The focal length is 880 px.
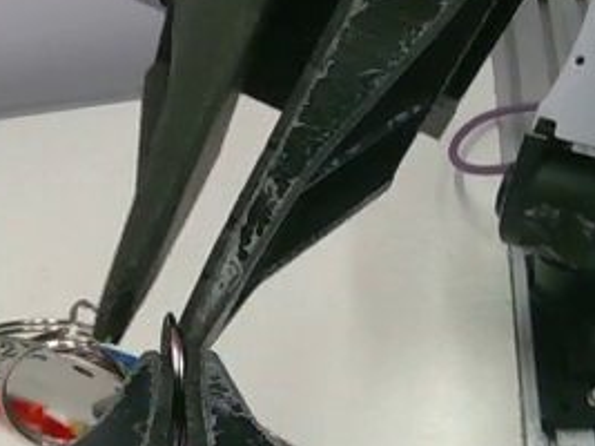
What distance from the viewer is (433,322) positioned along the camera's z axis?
0.619 m

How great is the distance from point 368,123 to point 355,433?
0.443 meters

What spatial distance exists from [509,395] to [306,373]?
0.135 metres

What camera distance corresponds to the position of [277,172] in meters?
0.143

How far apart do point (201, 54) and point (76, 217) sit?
638 millimetres

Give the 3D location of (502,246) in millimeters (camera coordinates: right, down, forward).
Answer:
(144, 17, 644)

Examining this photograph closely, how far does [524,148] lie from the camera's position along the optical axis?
504 millimetres

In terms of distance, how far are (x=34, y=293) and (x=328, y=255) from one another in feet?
0.815

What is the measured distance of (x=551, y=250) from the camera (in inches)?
20.06

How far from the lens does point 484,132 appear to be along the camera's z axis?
711 millimetres

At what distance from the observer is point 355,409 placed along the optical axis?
23.24 inches

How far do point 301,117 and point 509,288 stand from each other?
50.4cm

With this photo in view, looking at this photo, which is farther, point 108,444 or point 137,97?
point 137,97

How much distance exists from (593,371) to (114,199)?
41.0 cm

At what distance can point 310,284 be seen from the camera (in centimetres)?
65.9

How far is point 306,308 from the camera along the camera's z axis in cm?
64.7

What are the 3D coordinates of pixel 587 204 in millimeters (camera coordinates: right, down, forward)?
(153, -9, 490)

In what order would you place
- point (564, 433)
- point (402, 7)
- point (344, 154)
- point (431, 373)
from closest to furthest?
point (402, 7), point (344, 154), point (564, 433), point (431, 373)

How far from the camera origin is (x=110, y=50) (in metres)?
0.867

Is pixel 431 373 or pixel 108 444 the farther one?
pixel 431 373

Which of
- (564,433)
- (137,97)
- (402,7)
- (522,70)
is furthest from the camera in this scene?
(137,97)

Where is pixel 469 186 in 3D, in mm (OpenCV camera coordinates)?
(127, -27, 682)

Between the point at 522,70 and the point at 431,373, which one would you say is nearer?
the point at 431,373
